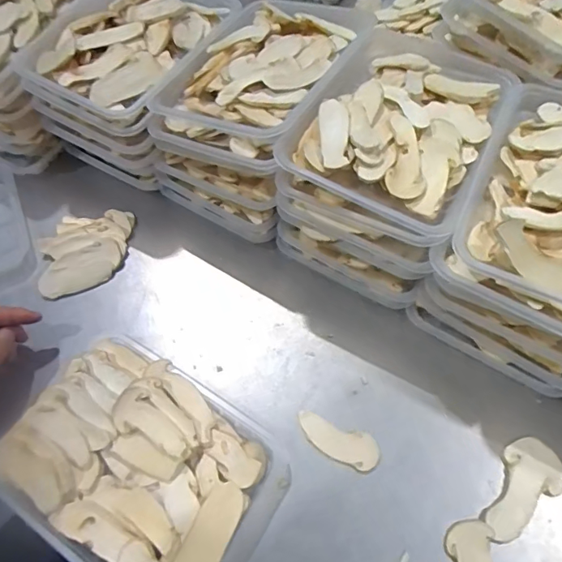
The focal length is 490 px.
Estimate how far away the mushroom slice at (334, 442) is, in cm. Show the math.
Edge pixels: (298, 421), (379, 459)
Actual size ~ 6.7 cm
Size in the image = sqrt((379 - 298)**2 + (459 - 421)**2) = 89 px
Distance from the camera = focal length * actual size / size in the image = 490 * 6.7 / 89 = 36.9 cm
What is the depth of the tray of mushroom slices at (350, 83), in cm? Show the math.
Edge pixels: (444, 44), (365, 223)
Actual size ~ 15.2 cm
Size in the image = sqrt((444 - 365)**2 + (223 - 44)**2) = 196 px
Distance from the camera = focal length * actual size / size in the image = 490 * 15.2 / 196 = 38.0 cm
